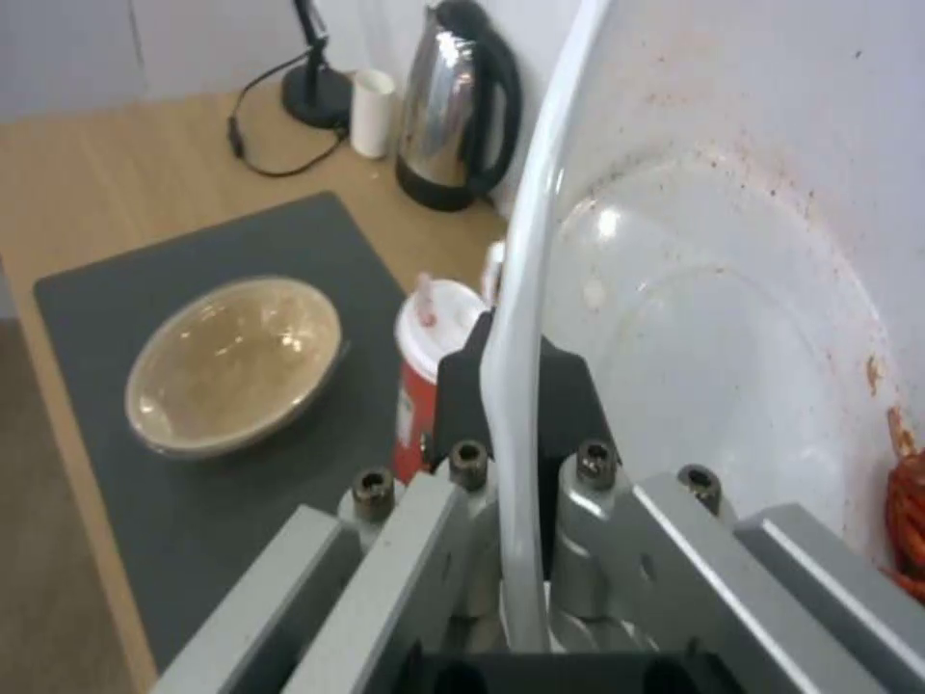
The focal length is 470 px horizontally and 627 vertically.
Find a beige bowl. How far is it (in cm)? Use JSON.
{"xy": [226, 372], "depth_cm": 51.8}
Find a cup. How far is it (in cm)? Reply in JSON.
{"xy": [374, 88], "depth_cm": 82.6}
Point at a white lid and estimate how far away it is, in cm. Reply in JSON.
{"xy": [454, 306], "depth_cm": 42.3}
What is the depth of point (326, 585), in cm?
7.5
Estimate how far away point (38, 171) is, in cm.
63.4
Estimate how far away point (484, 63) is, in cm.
70.3
